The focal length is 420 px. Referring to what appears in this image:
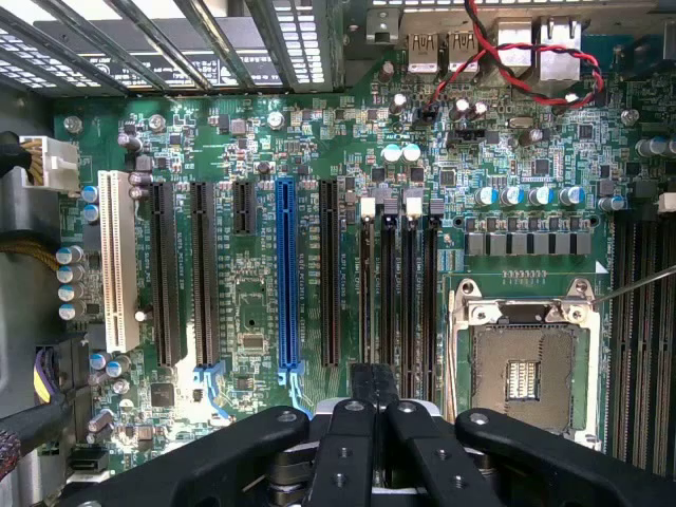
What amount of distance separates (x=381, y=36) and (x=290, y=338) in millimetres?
140

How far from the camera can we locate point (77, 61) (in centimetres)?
16.2

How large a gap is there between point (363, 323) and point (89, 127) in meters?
0.164

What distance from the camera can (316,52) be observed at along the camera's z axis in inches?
6.06

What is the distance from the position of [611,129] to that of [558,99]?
0.102ft

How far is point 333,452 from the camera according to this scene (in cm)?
8.6

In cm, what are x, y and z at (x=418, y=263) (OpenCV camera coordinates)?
(4.0, 0.2, 20.2)

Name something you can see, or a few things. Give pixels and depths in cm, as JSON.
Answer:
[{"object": "CPU socket", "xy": [522, 370], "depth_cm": 20.6}, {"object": "long blue connector", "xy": [284, 275], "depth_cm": 19.9}, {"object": "motherboard", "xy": [255, 318], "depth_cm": 20.7}, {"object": "ram", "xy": [410, 306], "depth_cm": 20.2}]

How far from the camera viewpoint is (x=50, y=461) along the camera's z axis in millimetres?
203

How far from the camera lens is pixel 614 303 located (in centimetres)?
20.4

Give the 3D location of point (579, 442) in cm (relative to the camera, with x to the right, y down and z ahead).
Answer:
(12.2, 9.3, 20.7)

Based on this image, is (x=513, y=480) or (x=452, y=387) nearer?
(x=513, y=480)

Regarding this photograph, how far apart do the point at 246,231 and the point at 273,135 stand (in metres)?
0.048

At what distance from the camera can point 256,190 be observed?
201 mm

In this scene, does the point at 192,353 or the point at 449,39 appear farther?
the point at 192,353

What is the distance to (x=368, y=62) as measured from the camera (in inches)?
7.76

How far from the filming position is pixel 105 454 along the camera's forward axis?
209mm
